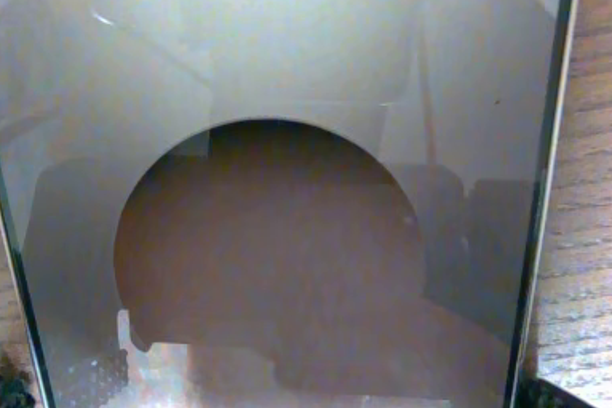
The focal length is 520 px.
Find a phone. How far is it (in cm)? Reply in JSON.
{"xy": [264, 175], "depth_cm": 7.2}
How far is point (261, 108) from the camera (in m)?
0.068
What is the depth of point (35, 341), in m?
0.081
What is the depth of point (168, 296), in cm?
7.8
